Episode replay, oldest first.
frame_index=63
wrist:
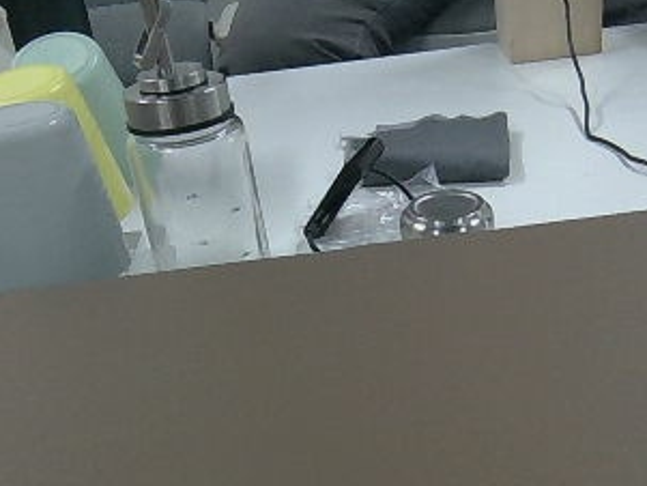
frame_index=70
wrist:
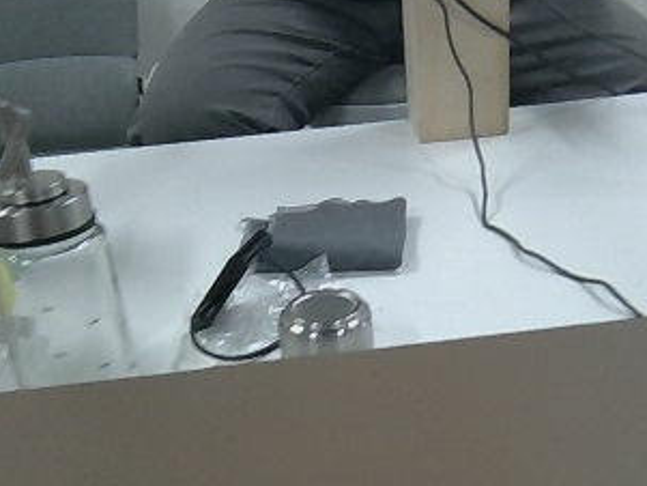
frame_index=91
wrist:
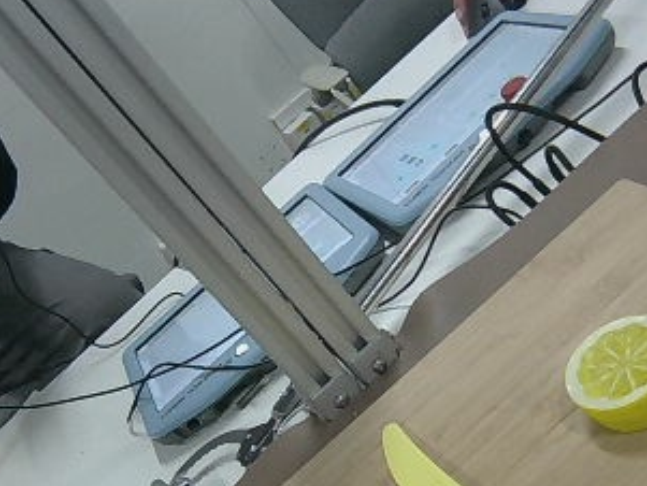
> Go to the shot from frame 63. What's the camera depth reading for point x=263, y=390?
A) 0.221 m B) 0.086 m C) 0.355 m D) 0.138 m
C
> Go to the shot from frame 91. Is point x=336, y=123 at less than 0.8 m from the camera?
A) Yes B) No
B
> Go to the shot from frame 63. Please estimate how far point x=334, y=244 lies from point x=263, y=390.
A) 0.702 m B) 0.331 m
B
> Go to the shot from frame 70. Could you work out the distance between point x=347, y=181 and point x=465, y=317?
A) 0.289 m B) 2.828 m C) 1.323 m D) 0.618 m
A
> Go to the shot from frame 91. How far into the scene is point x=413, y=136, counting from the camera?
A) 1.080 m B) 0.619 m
A
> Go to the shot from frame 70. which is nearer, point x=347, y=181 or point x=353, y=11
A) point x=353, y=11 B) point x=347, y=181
B
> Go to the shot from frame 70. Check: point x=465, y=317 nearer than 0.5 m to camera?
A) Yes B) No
B
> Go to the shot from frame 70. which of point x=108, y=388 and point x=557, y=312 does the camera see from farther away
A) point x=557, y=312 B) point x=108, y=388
A
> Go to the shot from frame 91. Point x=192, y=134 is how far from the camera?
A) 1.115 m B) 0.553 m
B
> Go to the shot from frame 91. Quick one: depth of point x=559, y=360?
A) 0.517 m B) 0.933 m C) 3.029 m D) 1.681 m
A
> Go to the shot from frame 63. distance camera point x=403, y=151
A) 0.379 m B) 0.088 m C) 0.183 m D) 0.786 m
D
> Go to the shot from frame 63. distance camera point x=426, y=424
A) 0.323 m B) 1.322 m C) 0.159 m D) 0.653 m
A
